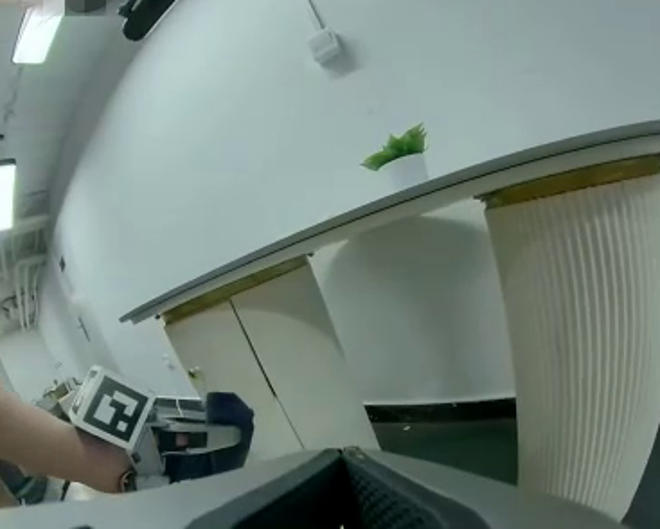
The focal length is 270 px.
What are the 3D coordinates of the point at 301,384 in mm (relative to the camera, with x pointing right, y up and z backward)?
(-64, -257, -550)

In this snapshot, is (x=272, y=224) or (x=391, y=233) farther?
(x=272, y=224)

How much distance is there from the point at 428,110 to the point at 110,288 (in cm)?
244.6

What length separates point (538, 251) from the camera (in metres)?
0.294

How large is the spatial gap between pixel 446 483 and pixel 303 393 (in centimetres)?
54.1

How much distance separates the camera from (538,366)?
1.075ft

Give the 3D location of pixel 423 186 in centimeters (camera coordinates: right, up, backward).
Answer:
(9.4, 8.2, -27.3)

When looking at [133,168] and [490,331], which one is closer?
[490,331]

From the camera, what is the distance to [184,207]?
124.2cm

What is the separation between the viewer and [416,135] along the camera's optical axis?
56.4cm

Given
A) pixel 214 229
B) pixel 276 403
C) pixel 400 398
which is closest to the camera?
pixel 276 403

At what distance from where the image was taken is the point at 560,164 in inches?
8.09

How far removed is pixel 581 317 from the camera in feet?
0.847

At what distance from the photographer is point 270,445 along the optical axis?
20.31 inches

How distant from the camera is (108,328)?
7.057 feet

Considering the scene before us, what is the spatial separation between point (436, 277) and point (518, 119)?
1.649ft

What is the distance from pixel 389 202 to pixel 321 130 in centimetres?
68.5

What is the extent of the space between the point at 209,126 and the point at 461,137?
3.144 ft

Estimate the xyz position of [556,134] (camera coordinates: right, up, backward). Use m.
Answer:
(0.577, 0.368, -0.574)

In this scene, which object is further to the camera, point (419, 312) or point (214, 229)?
point (214, 229)

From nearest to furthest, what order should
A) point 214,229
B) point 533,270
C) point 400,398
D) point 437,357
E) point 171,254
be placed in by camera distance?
point 533,270 < point 437,357 < point 400,398 < point 214,229 < point 171,254

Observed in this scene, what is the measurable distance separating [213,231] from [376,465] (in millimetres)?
1243

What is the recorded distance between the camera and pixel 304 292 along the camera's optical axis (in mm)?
612
